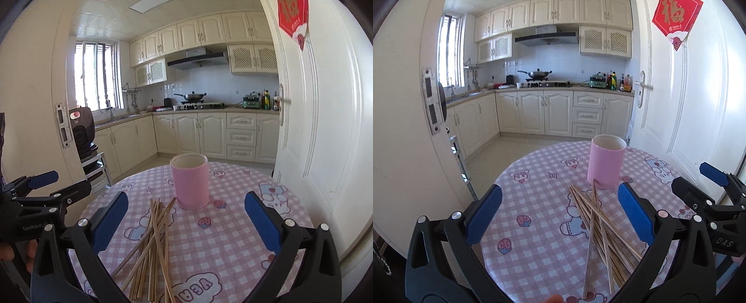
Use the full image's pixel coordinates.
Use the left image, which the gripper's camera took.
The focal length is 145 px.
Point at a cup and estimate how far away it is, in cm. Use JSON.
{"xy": [190, 181], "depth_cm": 28.0}
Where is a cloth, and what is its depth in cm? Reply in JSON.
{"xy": [233, 233], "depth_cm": 23.0}
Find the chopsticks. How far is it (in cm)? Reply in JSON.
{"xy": [153, 244], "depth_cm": 21.3}
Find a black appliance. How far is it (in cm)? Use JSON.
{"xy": [81, 130], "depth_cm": 72.4}
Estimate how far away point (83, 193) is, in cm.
11.7
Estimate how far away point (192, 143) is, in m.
2.157
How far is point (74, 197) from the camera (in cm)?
10.3
